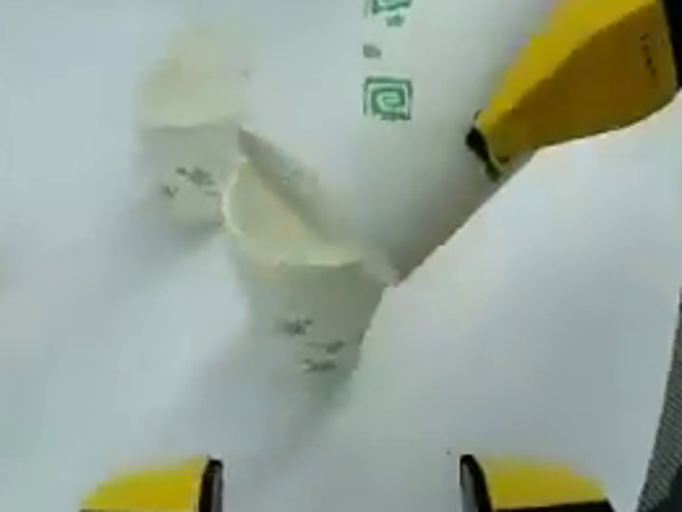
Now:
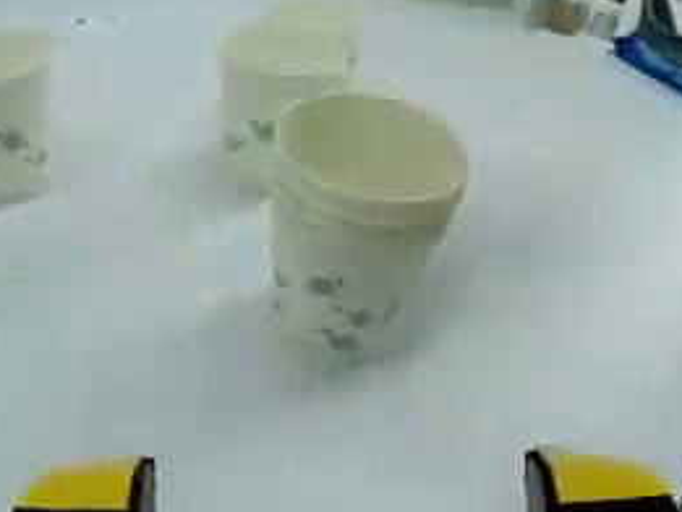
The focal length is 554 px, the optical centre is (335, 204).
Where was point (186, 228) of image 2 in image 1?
[148, 286]
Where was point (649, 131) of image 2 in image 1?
hidden
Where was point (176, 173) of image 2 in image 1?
[116, 232]
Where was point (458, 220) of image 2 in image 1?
[387, 198]
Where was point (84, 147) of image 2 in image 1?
[19, 232]
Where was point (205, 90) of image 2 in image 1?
[108, 134]
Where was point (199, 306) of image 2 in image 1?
[192, 359]
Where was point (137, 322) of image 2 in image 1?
[143, 394]
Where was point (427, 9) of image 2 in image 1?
out of view
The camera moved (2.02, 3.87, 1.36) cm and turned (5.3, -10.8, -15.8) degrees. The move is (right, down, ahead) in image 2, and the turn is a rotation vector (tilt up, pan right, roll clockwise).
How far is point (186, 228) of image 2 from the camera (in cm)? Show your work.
In image 1: (148, 286)
Lens distortion: too large to triangulate
Depth ≈ 29.9 cm
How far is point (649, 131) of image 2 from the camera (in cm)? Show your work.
In image 1: hidden, so can't triangulate
Depth ≈ 53.1 cm
